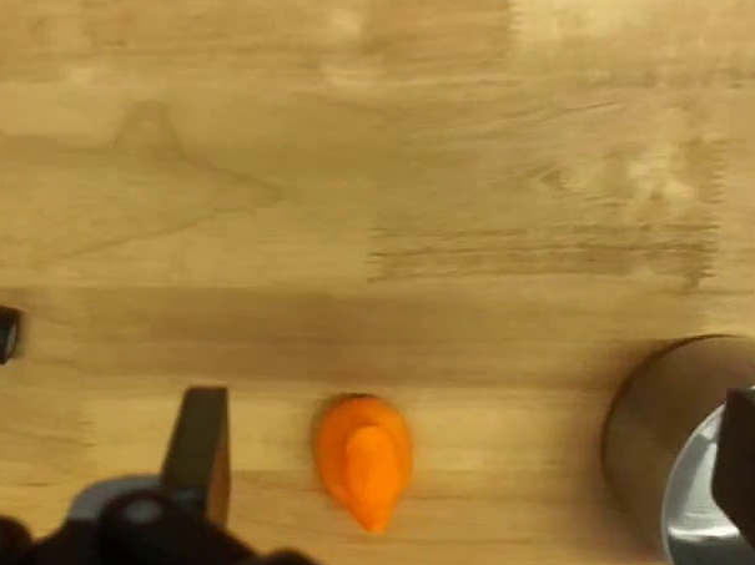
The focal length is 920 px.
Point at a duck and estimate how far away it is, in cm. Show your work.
Position in the image: (365, 454)
Edges: (363, 394), (363, 528)
Size in pixels = 528 - 394 = 134 px
Actual size ≈ 5.1 cm
Distance from the camera = focal length · actual size / size in pixels = 920 · 5.1 / 134 = 35.0 cm
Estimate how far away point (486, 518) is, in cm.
38.2
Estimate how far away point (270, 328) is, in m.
0.363
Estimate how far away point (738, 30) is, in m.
0.343
